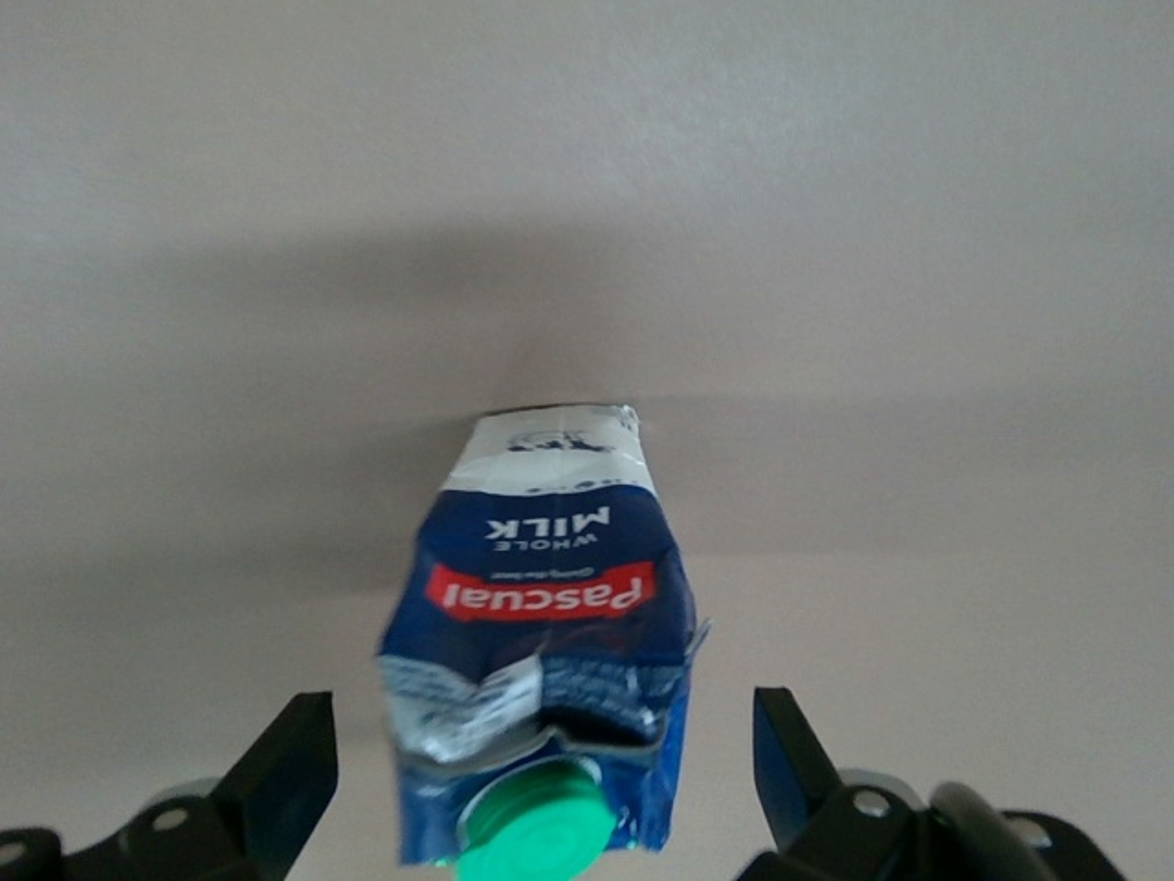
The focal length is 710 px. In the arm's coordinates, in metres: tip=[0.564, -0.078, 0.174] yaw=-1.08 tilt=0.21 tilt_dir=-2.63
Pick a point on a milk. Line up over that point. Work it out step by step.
Milk: pixel (545, 615)
Going straight down, the gripper lands at: (544, 701)
Offset right in the picture: about 0.001 m
Offset up in the picture: about 0.023 m
Picture right, in the arm's axes = (cos(yaw), sin(yaw)) = (cos(-1.08), sin(-1.08)) = (0.471, -0.882)
Picture up, in the arm's axes = (-sin(yaw), cos(yaw)) = (0.882, 0.471)
Move = offset right * picture right + offset up * picture up = 0.001 * (0.471, -0.882) + 0.023 * (0.882, 0.471) = (0.021, 0.010) m
New position = tip + move = (0.564, -0.078) + (0.021, 0.010) = (0.585, -0.068) m
Length of the move = sqrt(0.021^2 + 0.010^2) = 0.023 m
Lined up already (within 0.02 m)? 0.023 >= 0.02, so no
